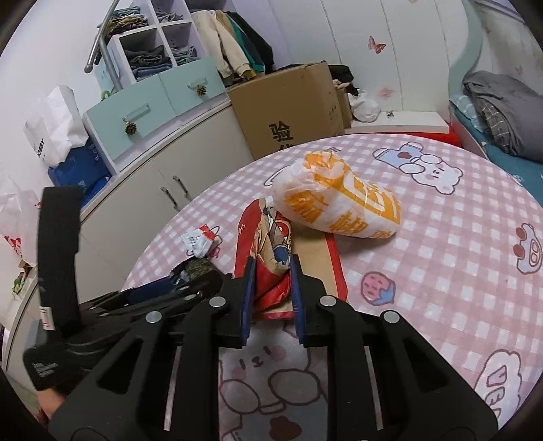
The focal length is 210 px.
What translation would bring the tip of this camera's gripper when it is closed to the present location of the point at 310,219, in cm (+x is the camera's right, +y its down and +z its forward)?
(2.4, -2.9, 0.6)

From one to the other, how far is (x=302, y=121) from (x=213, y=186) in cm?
66.9

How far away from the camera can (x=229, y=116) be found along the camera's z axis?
99.3cm

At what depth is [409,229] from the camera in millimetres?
163

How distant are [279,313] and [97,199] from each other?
0.706 m

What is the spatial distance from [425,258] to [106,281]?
82.7cm

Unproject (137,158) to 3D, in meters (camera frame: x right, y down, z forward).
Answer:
(-0.548, -0.205, 0.702)

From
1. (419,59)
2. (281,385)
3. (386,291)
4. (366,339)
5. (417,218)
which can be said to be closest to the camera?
(366,339)

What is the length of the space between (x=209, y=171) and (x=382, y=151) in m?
0.790

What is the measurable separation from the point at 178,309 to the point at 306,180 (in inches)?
4.14

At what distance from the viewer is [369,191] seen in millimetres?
145

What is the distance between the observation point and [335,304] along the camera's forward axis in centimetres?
7.6

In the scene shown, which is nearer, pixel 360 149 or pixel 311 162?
pixel 311 162

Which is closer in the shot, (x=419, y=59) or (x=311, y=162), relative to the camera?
(x=311, y=162)

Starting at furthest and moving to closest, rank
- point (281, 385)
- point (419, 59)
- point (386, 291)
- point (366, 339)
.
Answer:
1. point (419, 59)
2. point (386, 291)
3. point (281, 385)
4. point (366, 339)

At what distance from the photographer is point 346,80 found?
111.0 centimetres

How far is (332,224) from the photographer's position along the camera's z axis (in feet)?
0.452

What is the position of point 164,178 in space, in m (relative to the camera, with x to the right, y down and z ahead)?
(-0.418, -0.117, 0.727)

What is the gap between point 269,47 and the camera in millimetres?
1097

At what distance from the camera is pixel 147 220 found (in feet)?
2.207

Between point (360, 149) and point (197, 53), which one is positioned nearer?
point (360, 149)

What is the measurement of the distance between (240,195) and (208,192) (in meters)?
0.078

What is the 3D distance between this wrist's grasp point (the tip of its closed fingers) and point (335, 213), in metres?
0.053

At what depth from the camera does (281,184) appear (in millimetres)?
131

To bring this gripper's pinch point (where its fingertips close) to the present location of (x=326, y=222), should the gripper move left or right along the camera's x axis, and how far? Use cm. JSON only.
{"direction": "right", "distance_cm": 3.5}

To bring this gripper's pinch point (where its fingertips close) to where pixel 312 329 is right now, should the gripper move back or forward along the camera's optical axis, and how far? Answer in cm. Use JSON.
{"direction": "back", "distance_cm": 6.3}

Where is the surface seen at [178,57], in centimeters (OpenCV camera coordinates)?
(-49.5, -79.5, 79.7)
